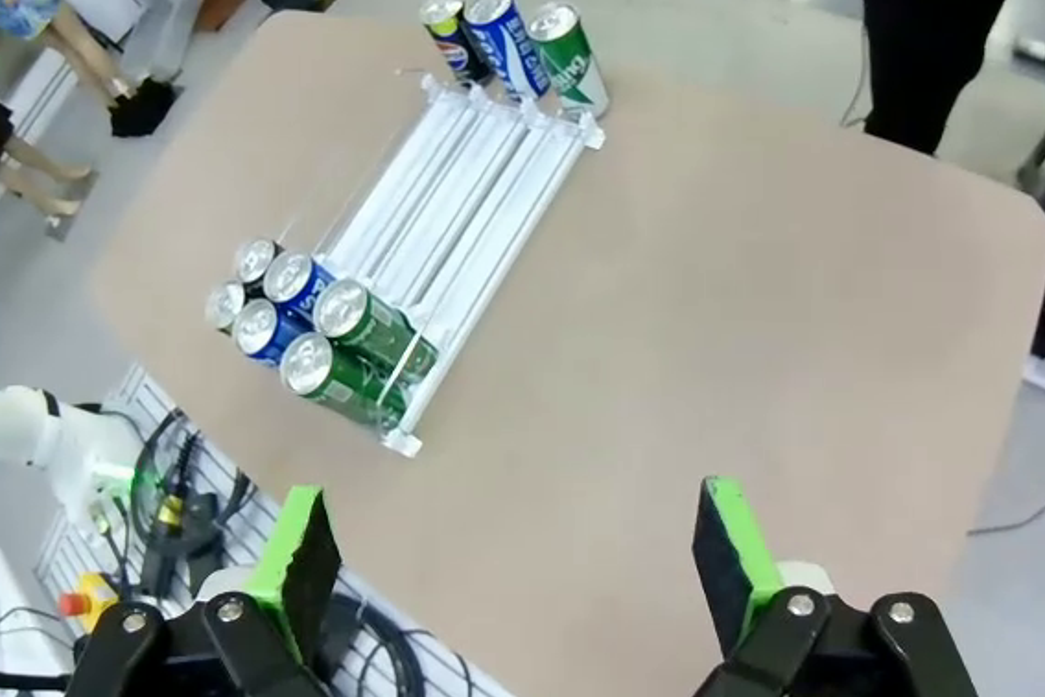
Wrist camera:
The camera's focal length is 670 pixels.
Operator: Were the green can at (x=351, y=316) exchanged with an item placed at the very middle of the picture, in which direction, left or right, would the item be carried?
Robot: Left.
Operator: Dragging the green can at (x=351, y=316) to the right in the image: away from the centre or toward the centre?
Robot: Toward the centre.
